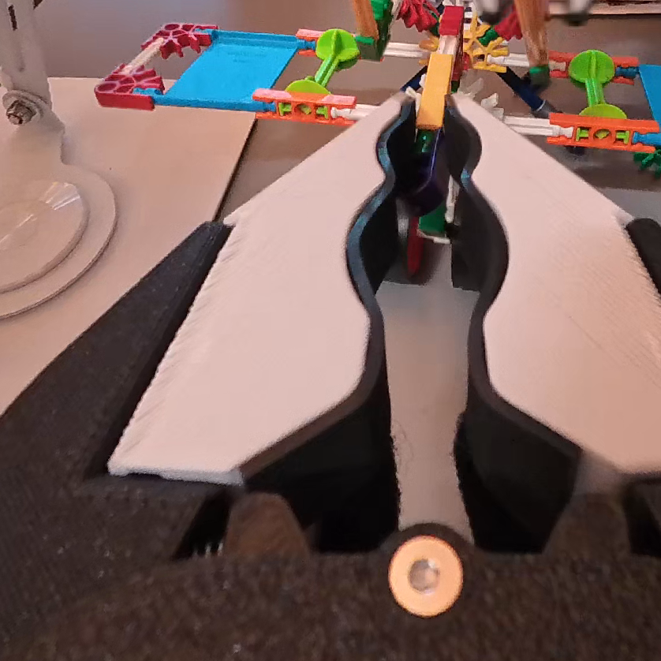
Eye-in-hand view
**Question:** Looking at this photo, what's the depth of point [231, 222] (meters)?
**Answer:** 0.099 meters

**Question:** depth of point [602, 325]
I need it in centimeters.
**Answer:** 7.6 centimeters

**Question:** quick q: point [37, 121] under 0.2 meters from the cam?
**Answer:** nope

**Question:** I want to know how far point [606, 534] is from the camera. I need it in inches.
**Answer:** 2.4 inches

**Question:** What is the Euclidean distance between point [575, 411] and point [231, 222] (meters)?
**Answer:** 0.057 meters

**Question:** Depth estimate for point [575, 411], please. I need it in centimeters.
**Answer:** 6.9 centimeters

